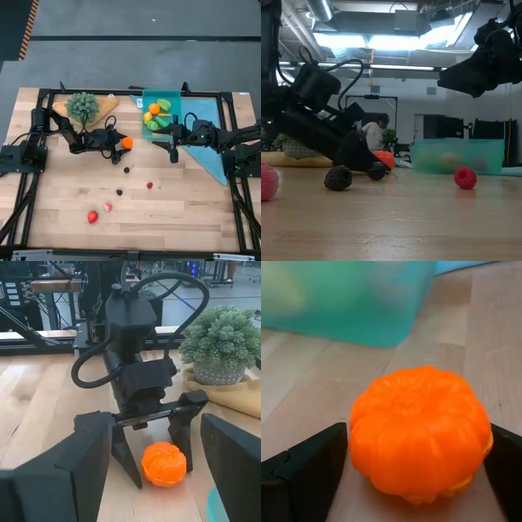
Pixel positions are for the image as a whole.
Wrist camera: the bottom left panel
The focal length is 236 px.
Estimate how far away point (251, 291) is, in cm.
459.0
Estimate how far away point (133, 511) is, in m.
0.25
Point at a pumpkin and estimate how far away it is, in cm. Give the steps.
Location: (163, 464)
Endpoints: (140, 464), (186, 464)
Apparent size = 186 - 140 = 46 px
Physical size ≈ 5.2 cm
Depth = focal length · physical size / apparent size = 236 · 5.2 / 46 = 26.7 cm
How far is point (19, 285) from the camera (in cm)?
175.4
